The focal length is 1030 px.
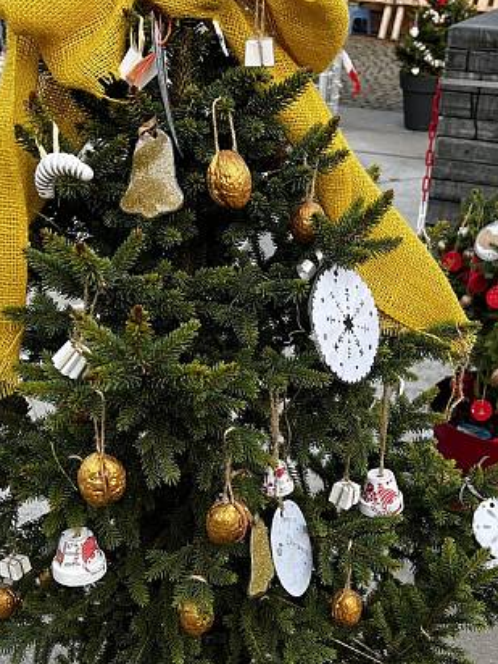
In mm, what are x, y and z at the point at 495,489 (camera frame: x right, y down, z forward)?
(525, 334, 2175)

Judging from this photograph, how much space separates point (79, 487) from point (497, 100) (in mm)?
4163

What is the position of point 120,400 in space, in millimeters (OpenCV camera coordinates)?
(-205, 109, 1634)

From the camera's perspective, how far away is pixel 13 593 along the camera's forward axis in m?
2.06

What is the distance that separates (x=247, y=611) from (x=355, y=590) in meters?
0.25

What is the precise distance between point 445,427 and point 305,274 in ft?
6.59

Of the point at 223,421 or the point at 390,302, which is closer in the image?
the point at 223,421

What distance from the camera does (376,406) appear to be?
212cm

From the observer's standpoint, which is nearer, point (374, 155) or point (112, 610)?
point (112, 610)

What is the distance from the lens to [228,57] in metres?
1.85

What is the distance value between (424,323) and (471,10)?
752 centimetres

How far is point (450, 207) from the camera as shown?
548 cm

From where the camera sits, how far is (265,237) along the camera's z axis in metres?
2.03

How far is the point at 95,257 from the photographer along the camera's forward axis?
1.57m

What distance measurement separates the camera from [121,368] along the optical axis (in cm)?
149

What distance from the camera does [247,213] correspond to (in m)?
1.84

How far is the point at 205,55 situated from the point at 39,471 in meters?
0.79

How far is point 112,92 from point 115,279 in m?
0.32

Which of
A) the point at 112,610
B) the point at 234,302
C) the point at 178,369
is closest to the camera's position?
the point at 178,369

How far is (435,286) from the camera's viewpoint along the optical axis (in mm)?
2026

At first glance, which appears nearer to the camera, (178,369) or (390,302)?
(178,369)

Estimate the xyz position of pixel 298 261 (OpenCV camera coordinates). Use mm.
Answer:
(90, -125, 1890)

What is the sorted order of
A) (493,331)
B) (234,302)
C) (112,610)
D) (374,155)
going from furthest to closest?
1. (374,155)
2. (493,331)
3. (112,610)
4. (234,302)
